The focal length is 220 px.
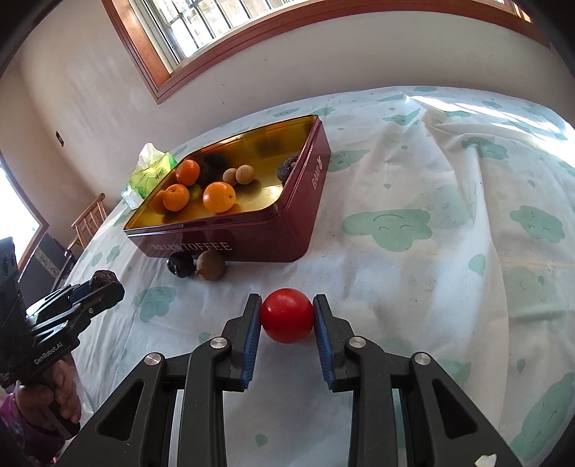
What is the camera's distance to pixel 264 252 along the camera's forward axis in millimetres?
164

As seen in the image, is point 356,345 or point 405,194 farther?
point 405,194

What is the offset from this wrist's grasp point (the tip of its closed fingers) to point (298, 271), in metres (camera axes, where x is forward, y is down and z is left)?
(0.027, -0.017, -0.007)

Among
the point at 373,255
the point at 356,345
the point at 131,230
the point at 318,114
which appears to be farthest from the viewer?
the point at 318,114

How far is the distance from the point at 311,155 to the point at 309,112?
29.1 centimetres

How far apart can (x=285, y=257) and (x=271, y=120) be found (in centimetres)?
41.0

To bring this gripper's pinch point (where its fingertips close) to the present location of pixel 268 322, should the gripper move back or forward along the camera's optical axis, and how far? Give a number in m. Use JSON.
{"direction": "back", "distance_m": 0.022}

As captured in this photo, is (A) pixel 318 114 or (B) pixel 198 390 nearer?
(B) pixel 198 390

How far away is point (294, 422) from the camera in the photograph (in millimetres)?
90

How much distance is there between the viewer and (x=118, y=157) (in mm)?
1149

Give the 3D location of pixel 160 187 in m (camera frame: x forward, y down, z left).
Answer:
(0.285, -0.086, 0.189)

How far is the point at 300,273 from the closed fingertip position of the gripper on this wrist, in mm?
31

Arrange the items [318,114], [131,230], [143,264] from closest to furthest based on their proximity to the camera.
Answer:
[131,230], [143,264], [318,114]

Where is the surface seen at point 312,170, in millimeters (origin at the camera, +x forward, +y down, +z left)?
(182, -63, -22)

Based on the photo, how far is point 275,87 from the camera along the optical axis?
0.58 m

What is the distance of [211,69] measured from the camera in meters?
0.56

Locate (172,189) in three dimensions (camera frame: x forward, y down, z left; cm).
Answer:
(28.0, -7.9, 16.3)

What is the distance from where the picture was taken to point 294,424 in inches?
3.52

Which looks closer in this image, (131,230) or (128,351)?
(128,351)

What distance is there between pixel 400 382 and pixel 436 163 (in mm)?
191

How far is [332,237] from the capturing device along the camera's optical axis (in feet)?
0.54

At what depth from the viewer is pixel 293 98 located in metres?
0.60

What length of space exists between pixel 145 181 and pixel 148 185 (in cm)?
1.3

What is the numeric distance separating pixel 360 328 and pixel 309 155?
0.458 feet

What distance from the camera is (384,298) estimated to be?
0.391 feet

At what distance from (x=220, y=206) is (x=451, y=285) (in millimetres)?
223

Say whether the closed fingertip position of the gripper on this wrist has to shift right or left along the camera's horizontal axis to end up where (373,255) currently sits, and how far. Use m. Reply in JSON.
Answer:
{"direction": "right", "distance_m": 0.057}
